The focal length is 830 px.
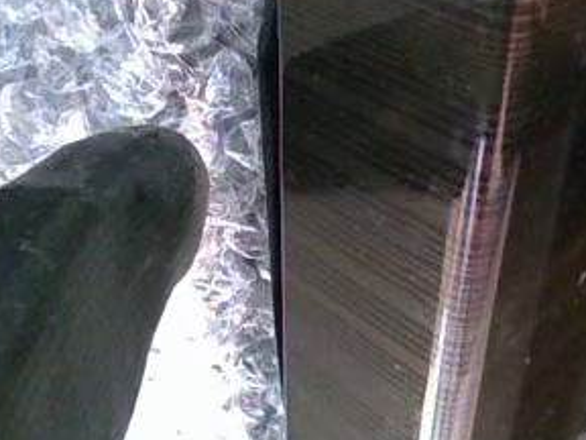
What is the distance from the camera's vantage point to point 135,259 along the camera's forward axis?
0.266 ft

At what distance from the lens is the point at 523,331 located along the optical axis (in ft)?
0.35

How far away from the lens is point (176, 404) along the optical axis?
0.15 m

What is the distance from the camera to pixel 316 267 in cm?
11.4

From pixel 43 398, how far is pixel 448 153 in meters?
0.05

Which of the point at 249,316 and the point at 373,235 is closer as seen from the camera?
the point at 373,235

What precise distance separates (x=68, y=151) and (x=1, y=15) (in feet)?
0.12

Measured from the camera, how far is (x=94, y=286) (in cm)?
7.2

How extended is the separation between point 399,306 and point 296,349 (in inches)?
1.03

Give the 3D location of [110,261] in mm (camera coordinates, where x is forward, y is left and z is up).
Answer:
(75, 16, -4)

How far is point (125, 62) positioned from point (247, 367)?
0.186 ft

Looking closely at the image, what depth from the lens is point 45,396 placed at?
0.07 meters

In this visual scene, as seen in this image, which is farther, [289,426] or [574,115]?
[289,426]

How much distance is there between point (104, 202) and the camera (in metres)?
0.08

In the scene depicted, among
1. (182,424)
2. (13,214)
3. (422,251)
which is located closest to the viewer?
(13,214)

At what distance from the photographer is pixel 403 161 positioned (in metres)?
0.09

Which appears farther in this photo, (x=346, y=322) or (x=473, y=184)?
(x=346, y=322)

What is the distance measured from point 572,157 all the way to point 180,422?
0.09 meters

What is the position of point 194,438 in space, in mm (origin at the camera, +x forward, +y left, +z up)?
(154, 17, -39)

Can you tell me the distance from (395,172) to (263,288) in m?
0.04

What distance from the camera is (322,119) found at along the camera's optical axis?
99 mm

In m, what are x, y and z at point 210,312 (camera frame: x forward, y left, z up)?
(0.133, 0.012, -0.014)

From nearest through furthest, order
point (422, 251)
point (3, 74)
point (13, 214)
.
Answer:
1. point (13, 214)
2. point (422, 251)
3. point (3, 74)
